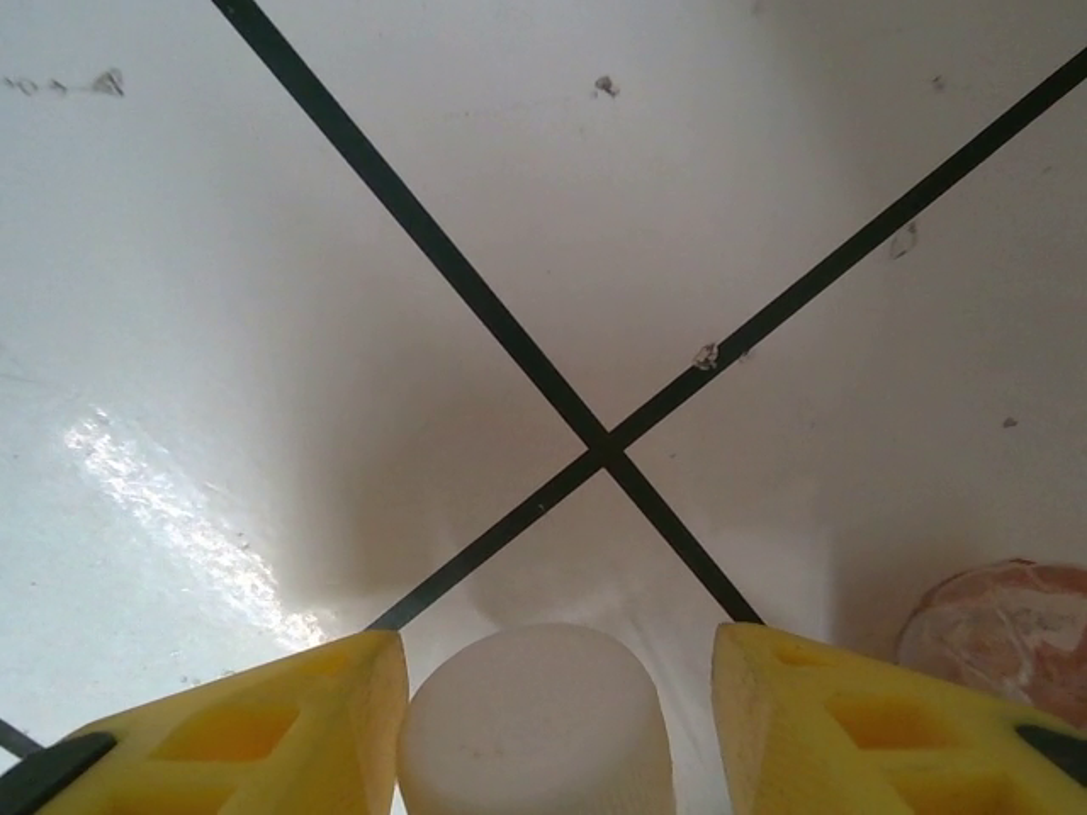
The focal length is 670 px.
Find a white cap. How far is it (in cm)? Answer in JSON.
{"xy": [537, 722], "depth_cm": 7.5}
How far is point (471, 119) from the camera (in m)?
0.088
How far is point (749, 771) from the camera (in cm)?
7.8
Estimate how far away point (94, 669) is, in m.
0.103
